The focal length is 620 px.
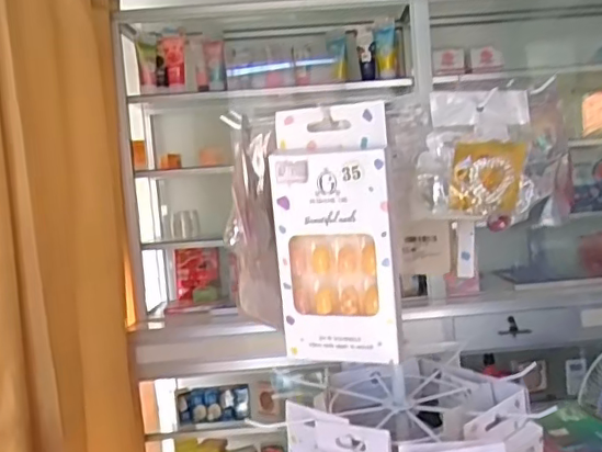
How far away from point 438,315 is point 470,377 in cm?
138.2

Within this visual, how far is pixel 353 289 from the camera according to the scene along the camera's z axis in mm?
349

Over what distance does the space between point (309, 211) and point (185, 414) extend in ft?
5.624

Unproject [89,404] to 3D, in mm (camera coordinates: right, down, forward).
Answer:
(-500, 423, 1505)

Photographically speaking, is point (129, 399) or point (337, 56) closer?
point (129, 399)

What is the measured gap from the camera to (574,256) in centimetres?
228.6

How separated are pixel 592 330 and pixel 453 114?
1708mm

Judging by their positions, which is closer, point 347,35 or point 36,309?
point 36,309

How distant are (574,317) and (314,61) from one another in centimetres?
117.9

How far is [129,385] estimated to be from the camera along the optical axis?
1719 mm

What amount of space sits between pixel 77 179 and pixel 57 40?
315 mm

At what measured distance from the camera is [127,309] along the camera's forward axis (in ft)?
6.287

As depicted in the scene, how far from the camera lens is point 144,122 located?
7.002 feet

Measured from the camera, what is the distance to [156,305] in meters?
2.153

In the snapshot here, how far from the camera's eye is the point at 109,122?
1699mm

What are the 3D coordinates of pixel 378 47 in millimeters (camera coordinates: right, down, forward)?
(247, -562, 1959)

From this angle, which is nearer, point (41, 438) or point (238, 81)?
point (41, 438)

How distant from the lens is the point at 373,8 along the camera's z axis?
6.469 feet

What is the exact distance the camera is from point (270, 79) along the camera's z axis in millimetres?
2201

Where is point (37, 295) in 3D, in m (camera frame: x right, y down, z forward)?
(-0.508, 0.135, 1.237)

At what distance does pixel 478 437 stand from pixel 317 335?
0.140m

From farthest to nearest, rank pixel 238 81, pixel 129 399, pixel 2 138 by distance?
pixel 238 81, pixel 129 399, pixel 2 138

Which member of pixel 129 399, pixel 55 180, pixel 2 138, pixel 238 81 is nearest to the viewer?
pixel 2 138
